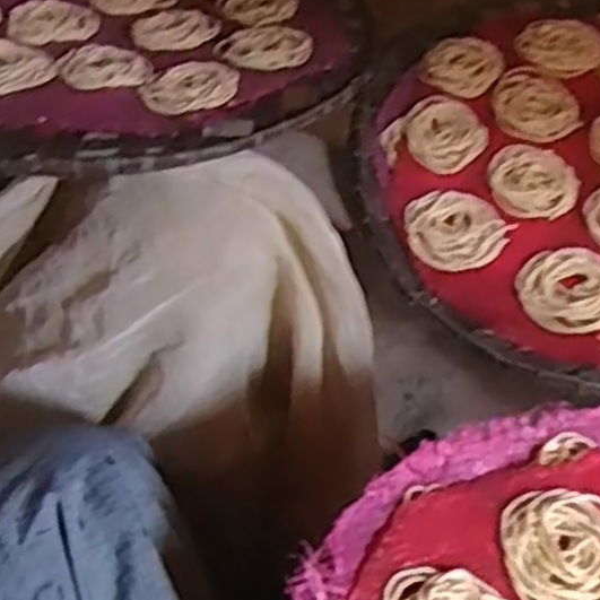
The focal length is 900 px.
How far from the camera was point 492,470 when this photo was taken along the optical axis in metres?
0.483

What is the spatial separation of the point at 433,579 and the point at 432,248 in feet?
0.956

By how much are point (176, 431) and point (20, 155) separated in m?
0.214

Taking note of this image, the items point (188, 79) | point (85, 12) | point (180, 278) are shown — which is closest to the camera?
point (180, 278)

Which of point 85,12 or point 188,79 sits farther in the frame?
point 85,12

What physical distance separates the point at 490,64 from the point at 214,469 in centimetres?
42.1

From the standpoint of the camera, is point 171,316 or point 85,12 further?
point 85,12

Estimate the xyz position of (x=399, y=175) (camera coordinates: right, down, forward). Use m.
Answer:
(0.077, -0.097, 0.695)

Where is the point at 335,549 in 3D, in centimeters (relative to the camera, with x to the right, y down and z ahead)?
(1.6, 11.6, 42.4)

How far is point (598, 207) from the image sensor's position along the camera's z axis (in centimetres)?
69.1

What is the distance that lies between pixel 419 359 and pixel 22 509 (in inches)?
26.55

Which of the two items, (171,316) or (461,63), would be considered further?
(461,63)

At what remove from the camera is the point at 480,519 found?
1.503ft

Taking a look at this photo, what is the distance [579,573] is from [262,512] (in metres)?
0.232

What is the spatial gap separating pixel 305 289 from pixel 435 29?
1.022 ft

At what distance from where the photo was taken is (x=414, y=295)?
0.632 m

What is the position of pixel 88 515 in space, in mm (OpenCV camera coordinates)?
(-107, 109, 455)

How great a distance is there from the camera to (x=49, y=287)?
2.029 ft

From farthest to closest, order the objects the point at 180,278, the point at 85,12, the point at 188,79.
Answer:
the point at 85,12 > the point at 188,79 > the point at 180,278

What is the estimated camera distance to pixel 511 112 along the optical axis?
2.426 ft

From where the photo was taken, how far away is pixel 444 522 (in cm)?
45.2

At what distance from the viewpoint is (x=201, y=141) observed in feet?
1.993

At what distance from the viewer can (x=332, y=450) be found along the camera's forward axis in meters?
0.635
